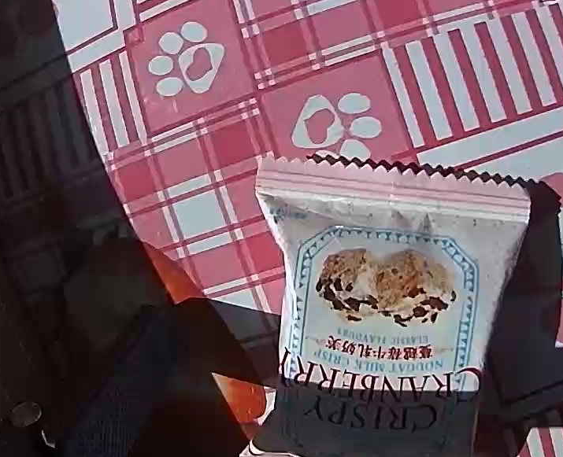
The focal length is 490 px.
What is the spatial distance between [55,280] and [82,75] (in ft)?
0.164

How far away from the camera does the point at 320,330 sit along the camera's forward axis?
0.315 ft

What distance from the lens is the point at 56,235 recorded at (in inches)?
4.32

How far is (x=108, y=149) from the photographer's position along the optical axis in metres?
0.100

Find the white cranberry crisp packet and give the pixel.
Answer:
(392, 304)

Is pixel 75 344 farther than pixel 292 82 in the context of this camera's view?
Yes

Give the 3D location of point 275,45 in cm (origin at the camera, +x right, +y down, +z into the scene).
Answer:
(-0.2, -3.5, 8.9)

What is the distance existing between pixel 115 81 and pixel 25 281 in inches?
2.29

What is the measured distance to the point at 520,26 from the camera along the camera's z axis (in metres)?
0.080

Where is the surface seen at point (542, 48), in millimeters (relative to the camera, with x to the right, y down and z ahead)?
(50, -35, 80)

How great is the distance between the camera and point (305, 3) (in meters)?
0.087

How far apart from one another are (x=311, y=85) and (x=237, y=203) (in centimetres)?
2.7

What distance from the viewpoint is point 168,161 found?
9.7 centimetres

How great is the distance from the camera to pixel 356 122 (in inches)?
3.49

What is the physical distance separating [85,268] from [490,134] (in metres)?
0.095

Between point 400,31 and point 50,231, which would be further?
point 50,231

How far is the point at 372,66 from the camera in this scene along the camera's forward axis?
0.087 m
